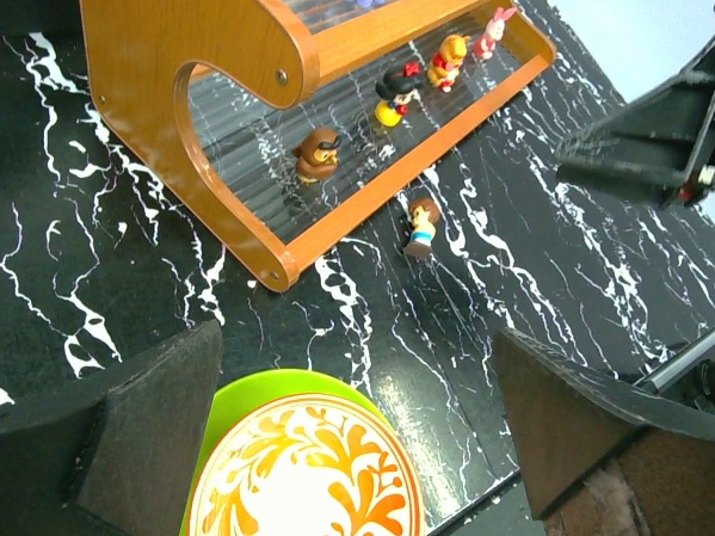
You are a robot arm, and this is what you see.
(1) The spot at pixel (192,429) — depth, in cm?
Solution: 12.2
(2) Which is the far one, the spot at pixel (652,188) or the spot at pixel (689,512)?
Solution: spot at pixel (652,188)
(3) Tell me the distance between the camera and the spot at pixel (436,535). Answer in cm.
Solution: 29.2
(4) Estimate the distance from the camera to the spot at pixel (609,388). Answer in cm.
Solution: 9.2
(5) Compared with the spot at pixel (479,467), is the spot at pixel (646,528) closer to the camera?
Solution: Yes.
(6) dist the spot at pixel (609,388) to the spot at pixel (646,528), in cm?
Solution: 2.8
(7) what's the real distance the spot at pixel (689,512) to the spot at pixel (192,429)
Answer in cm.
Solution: 10.8
